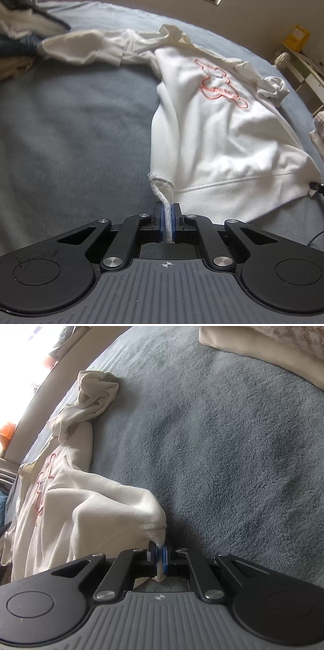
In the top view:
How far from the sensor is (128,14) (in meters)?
0.517

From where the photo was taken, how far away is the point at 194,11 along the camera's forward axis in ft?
3.476

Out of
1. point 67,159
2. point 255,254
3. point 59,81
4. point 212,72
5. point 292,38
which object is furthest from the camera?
point 292,38

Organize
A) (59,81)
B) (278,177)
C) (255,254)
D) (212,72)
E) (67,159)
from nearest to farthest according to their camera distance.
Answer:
(255,254) < (67,159) < (59,81) < (278,177) < (212,72)

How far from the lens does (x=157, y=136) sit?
192mm

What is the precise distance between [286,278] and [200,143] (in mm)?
231

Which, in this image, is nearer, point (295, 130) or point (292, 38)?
point (295, 130)

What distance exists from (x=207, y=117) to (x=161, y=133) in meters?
0.141

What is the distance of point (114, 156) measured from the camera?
215 millimetres

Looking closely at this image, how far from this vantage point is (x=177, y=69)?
1.097ft

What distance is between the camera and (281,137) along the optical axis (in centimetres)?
34.5

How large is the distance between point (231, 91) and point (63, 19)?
1.737 feet

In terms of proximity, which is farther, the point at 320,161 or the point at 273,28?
the point at 273,28

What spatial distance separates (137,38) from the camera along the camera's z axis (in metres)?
0.355

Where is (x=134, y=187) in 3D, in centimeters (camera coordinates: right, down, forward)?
(-3.1, 2.9, 20.5)

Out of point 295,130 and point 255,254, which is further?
point 295,130

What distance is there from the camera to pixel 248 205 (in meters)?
0.238

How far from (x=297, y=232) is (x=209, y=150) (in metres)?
0.237

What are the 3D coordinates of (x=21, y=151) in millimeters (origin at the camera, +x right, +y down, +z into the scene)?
(-168, -13, 173)

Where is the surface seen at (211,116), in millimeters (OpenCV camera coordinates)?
(87, -81, 310)

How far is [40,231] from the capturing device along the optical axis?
0.475 feet

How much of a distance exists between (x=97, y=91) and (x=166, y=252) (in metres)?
0.241

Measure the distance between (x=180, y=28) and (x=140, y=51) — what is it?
1.254ft
